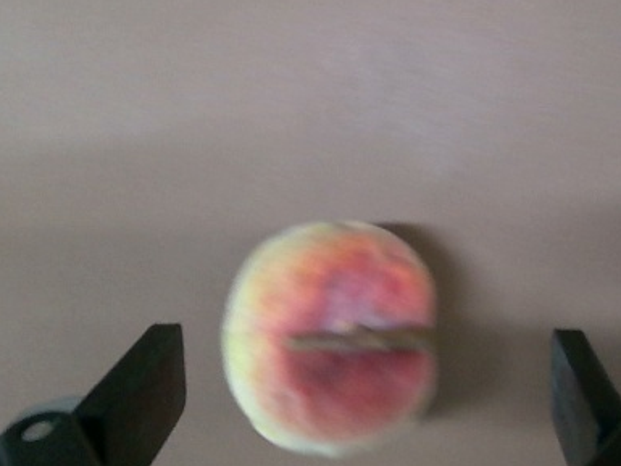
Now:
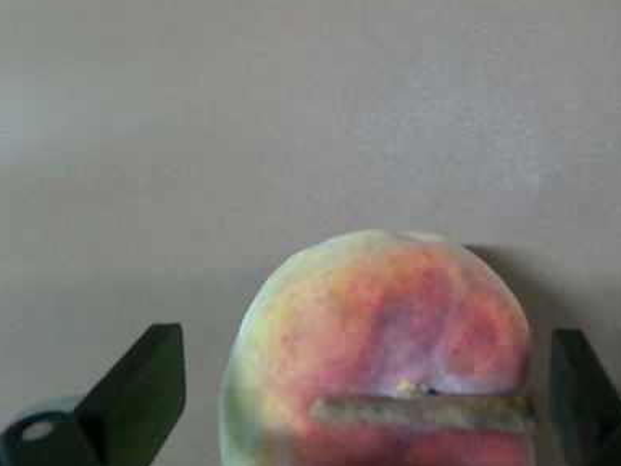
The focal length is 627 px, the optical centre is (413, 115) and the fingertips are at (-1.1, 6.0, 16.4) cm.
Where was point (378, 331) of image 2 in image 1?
[326, 293]
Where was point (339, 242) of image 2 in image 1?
[298, 231]
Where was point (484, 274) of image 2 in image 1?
[400, 251]
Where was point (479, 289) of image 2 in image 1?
[395, 262]
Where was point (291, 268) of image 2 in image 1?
[264, 252]
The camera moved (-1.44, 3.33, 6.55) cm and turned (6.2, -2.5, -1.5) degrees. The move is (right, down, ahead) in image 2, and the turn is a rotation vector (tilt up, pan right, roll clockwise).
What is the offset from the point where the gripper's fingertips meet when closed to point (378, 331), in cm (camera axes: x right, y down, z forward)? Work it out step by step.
Same point in image 1: (326, 293)
Lens distortion: small
Corrected for the turn = (326, 293) rotated by (-6.2, 2.5, 1.5) degrees = (345, 366)
Disparity in y = 366 − 331 = 35 px
Pixels from centre = 366 − 115 = 251 px
Depth = (focal length × move down − pixels from centre × move ahead) / disparity = (627 × 3.33 − 251 × 6.55) / 35 = (2087.91 − 1644.05) / 35 = 443.86 / 35 = 12.7 cm
Right of the camera = (x − centre x) × depth / focal length = (378 − 413) × 12.7 / 627 = -0.7 cm
Down from the camera = (y − centre y) × depth / focal length = (331 − 115) × 12.7 / 627 = 4.4 cm
Offset = (right, down, depth) − fingertips = (-0.7, 4.4, 12.7) − (-1.1, 6.0, 16.4) = (0.4, -1.6, -3.7) cm
Between the fingers? no
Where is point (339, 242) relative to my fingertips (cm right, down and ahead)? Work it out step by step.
Same point in image 1: (298, 231)
Lens distortion: small
Corrected for the turn = (298, 231) rotated by (-6.2, 2.5, 1.5) degrees = (320, 299)
Disparity in y = 299 − 242 = 57 px
Pixels from centre = 299 − 115 = 184 px
Depth = (focal length × move down − pixels from centre × move ahead) / disparity = (627 × 3.33 − 184 × 6.55) / 57 = (2087.91 − 1205.2) / 57 = 882.71 / 57 = 15.5 cm
Right of the camera = (x − centre x) × depth / focal length = (339 − 413) × 15.5 / 627 = -1.8 cm
Down from the camera = (y − centre y) × depth / focal length = (242 − 115) × 15.5 / 627 = 3.1 cm
Offset = (right, down, depth) − fingertips = (-1.8, 3.1, 15.5) − (-1.1, 6.0, 16.4) = (-0.7, -2.9, -0.9) cm
Between the fingers? no
